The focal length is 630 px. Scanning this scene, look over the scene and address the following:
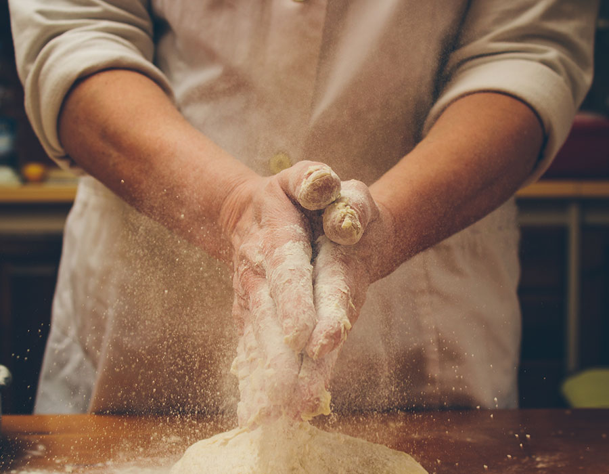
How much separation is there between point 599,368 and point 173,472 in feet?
3.98

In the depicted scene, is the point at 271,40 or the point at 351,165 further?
the point at 271,40

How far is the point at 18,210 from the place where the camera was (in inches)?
58.7

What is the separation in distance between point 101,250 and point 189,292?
31cm

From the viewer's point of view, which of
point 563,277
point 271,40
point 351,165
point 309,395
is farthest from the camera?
point 563,277

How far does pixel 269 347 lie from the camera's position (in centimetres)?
41

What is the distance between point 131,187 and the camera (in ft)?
2.19

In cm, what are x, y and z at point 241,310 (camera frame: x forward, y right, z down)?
(49, -5, 6)

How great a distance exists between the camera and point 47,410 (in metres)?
0.85

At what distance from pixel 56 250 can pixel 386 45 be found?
1.24 metres

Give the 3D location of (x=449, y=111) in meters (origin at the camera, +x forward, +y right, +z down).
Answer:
(0.66, 0.15, -0.13)

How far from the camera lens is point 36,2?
76cm

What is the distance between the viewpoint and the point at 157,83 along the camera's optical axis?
0.70 m

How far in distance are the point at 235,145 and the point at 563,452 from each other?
427 millimetres

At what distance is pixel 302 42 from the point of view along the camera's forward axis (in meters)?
0.60

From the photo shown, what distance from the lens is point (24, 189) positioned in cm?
145

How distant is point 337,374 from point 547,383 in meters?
1.18

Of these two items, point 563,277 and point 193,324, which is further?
point 563,277

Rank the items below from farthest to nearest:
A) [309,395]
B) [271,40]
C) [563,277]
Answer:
[563,277], [271,40], [309,395]

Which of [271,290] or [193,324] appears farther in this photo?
[193,324]

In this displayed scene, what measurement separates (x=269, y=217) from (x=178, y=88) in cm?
35

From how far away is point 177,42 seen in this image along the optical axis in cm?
75

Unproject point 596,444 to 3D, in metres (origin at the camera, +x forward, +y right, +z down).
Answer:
(0.61, 0.28, 0.20)
